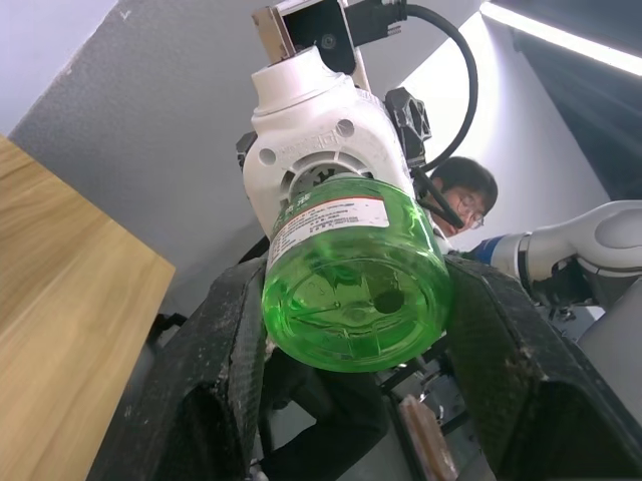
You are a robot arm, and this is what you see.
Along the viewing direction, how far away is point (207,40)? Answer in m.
0.664 meters.
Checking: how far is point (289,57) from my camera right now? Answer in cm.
11.9 centimeters.
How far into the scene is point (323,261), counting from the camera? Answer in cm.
8.5 centimeters.
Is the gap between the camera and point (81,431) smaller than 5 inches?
No.
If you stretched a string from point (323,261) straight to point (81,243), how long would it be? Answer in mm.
438 millimeters.
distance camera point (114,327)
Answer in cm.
37.8 centimeters.
